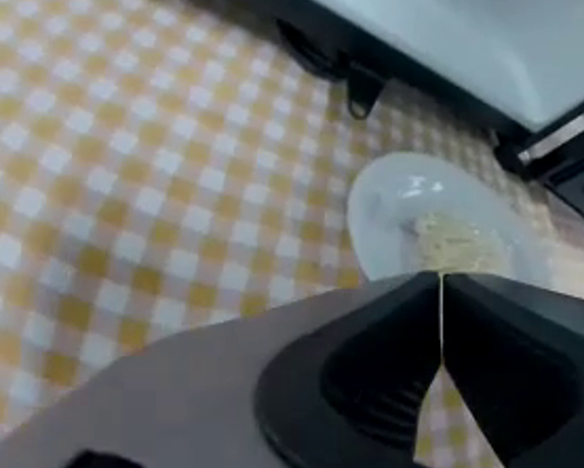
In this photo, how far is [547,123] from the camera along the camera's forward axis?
0.205 meters

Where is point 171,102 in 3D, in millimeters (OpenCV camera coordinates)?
(-61, -58, 153)

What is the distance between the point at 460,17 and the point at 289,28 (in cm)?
16.0

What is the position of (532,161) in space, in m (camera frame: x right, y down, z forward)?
(0.211, -0.054, 0.228)

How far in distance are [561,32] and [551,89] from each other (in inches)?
2.44

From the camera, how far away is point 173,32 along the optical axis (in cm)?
16.1

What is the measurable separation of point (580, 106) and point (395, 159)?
181mm

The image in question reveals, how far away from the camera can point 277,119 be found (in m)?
0.174

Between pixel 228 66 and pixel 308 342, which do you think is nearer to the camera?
pixel 308 342

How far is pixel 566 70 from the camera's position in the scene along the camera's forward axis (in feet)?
0.590

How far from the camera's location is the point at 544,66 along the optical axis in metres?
0.199

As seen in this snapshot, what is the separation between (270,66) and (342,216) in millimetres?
99

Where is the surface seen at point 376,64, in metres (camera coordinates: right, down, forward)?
(0.045, -0.101, 0.171)

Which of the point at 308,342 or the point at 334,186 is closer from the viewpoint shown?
the point at 308,342

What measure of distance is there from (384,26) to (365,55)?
0.87 inches

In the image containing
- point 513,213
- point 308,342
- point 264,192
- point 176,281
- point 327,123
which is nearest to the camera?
point 308,342

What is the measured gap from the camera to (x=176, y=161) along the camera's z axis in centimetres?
14.8

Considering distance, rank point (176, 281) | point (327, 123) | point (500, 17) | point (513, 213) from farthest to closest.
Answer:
point (500, 17), point (513, 213), point (327, 123), point (176, 281)

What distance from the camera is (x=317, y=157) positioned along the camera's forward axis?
0.583ft

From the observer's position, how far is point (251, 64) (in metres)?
0.177

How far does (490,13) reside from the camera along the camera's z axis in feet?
0.819

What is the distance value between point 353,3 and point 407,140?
0.349 feet

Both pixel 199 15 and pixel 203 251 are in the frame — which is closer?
pixel 203 251
